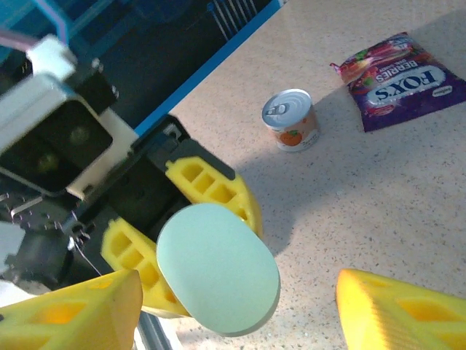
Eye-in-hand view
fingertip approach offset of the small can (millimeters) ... 323
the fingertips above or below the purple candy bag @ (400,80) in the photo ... below
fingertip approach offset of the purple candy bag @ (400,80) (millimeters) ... 335
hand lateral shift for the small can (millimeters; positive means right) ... 77
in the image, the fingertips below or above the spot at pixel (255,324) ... above
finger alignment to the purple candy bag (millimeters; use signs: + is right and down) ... [224, -21]
